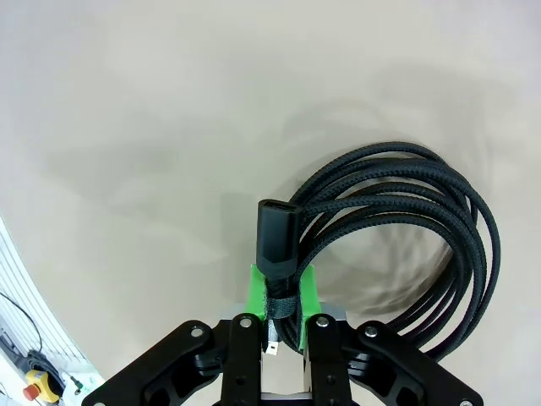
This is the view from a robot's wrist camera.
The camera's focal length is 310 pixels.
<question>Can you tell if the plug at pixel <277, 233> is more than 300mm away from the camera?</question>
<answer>No.</answer>
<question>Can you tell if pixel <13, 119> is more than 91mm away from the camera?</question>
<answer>Yes.</answer>
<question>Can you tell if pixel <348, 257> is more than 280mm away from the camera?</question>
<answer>No.</answer>
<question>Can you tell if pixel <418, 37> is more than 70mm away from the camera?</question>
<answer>Yes.</answer>
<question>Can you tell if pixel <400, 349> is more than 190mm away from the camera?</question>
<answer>No.</answer>
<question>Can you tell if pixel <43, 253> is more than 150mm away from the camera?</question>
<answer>Yes.</answer>
